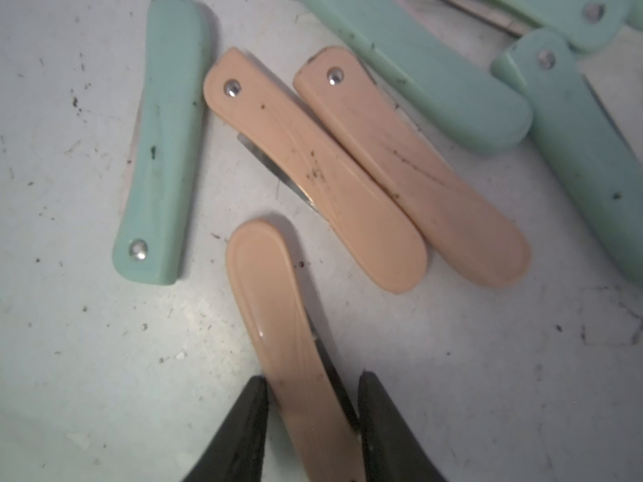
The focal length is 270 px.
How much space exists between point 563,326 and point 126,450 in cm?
16.3

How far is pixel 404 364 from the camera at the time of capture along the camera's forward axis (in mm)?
100

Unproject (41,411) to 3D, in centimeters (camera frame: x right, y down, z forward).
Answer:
(-10.4, 5.9, 9.6)

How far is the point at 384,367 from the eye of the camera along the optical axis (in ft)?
0.326

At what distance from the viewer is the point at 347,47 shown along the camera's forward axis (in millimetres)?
102

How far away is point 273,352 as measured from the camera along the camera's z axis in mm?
89

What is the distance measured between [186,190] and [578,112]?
137 millimetres

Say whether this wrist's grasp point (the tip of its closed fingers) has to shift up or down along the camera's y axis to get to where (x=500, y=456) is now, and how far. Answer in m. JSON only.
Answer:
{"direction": "down", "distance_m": 0.022}

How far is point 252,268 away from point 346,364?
4.7cm

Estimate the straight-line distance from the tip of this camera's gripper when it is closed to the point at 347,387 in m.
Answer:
0.013

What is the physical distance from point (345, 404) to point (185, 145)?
100 millimetres

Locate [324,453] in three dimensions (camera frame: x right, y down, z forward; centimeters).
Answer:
(0.1, 6.4, 8.9)

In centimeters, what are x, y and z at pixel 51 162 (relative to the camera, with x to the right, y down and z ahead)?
(-10.3, -2.8, 9.8)

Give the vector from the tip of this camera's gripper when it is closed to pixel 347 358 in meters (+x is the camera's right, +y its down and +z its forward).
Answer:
(0.013, -0.010, 0.003)

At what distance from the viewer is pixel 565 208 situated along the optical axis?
0.103 meters

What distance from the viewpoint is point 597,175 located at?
0.094 metres

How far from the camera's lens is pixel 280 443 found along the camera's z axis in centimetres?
9.8

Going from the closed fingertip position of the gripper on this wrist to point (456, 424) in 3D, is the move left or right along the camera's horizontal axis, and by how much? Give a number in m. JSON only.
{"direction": "right", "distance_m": 0.052}

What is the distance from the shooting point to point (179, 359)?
0.098 meters

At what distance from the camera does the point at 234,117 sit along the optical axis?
92 mm

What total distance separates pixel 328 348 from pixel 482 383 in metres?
0.056

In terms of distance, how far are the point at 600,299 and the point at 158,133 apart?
0.166 m
